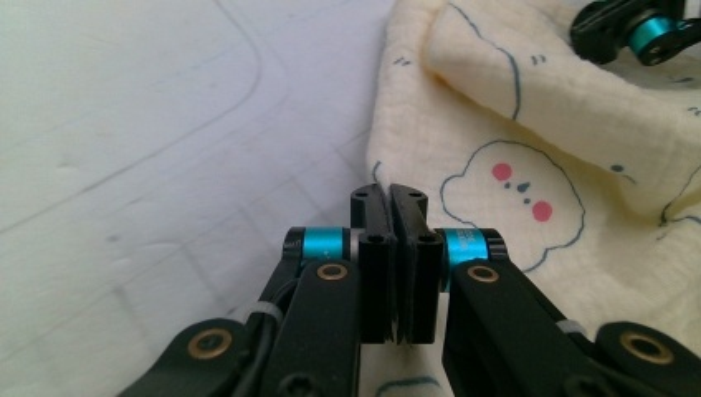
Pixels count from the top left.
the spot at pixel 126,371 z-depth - 8.9 centimetres
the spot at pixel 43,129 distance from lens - 11.2 centimetres
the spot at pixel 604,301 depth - 10.2 centimetres
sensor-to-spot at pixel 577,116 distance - 12.0 centimetres
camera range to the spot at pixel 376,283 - 7.8 centimetres
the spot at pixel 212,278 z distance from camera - 10.2 centimetres
